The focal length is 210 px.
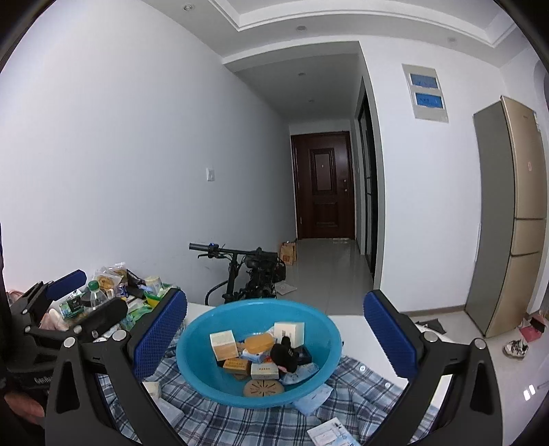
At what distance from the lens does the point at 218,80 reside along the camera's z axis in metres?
1.478

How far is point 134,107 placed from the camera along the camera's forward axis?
2.509ft

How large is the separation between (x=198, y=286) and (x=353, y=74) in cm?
264.9

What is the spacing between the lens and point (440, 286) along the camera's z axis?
1344mm

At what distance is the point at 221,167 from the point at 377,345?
161.8 cm

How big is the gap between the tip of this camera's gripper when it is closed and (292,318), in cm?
44.0

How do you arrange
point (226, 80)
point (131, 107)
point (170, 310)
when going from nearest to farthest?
point (170, 310), point (131, 107), point (226, 80)

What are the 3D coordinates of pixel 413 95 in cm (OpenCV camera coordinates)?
(108.2, -103.5, 110.7)

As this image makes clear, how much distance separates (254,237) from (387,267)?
1.405 m

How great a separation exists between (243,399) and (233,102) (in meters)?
2.165

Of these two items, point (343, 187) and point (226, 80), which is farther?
point (343, 187)

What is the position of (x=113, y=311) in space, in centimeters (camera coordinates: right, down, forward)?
(-11.5, 5.9, 11.1)

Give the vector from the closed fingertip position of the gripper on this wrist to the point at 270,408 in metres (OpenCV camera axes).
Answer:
(-0.006, 0.300, 0.161)

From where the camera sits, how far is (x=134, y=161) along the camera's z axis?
0.836 metres

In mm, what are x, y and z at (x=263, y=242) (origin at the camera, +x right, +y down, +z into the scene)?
(-121, 156, 2563)

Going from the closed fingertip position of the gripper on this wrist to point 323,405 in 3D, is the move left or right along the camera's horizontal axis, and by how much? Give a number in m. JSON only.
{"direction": "right", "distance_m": 0.095}

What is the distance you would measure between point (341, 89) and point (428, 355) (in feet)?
10.089

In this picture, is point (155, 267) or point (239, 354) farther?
point (155, 267)

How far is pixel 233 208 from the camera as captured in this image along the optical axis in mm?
1871

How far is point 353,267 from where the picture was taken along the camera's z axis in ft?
9.121

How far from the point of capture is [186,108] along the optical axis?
1.157 meters

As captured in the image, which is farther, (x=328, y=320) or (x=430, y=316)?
(x=430, y=316)

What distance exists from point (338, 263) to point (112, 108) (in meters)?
3.075

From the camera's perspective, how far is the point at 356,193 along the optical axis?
11.859 ft

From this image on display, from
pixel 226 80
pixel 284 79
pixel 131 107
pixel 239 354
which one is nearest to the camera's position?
pixel 239 354

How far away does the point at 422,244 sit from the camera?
134.9cm

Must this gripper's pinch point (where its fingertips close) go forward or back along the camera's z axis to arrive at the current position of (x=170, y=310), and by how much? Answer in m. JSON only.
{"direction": "back", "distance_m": 0.043}
